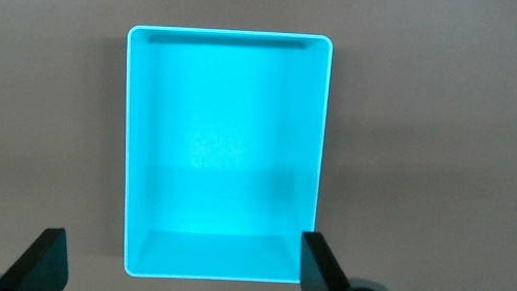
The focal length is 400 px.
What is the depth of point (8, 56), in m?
0.53
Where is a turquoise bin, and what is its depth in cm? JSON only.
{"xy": [226, 105], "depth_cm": 53.8}
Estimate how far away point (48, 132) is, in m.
0.54
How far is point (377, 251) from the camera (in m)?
0.57
